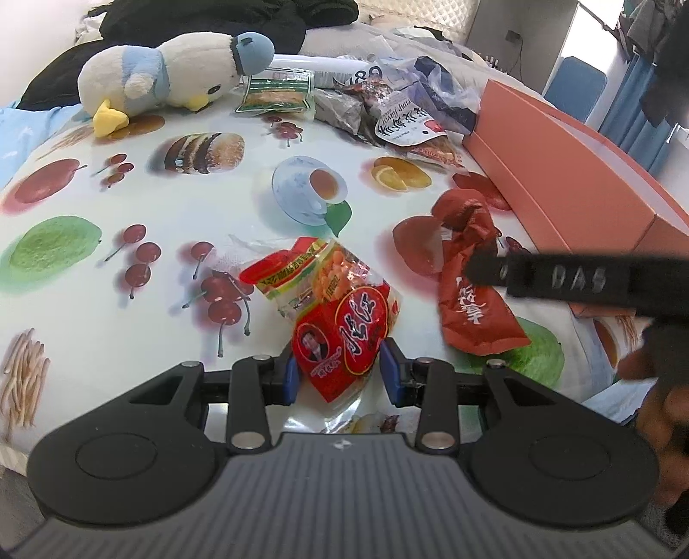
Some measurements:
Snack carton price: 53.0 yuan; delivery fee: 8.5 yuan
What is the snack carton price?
The snack carton price is 53.0 yuan.
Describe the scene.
A black two-fingered gripper reaches over a table covered with a food-print cloth, with a red and yellow snack bag between its fingers. Another red packet, a plush bird toy, more packaged snacks and a salmon-coloured box are also on the table. A hand is visible at the right edge, beside a dark bar with pale lettering.
How far does the camera sit from the red-and-yellow snack bag near 334,314?
14.0 cm
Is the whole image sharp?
No, the dark bar close to the camera on the right is blurry, while the snack bag in the middle is fairly clear.
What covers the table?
A white cloth printed with food pictures
